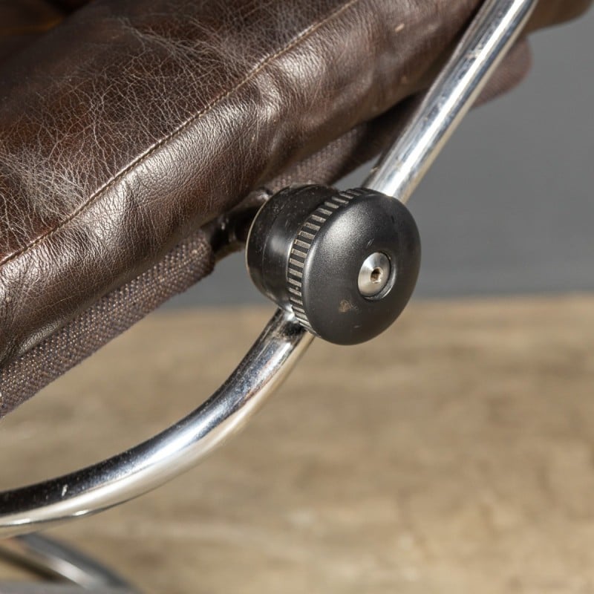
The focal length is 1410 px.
The camera sees the silver screw at a depth of 58 cm.
The distance from the camera to the black plastic knob at pixel 335,258 is 56 cm.
Seen from the camera, the surface at 315,131 lies at a depth of 62 cm.
The distance from the camera to the surface at 202,157 is 58 cm.
The real-world distance between the silver screw at pixel 374,275 and the black plastic knob at pixel 335,258 is approximately 2 cm.
The estimated depth of the surface at 112,43 from the camera is 60 cm.
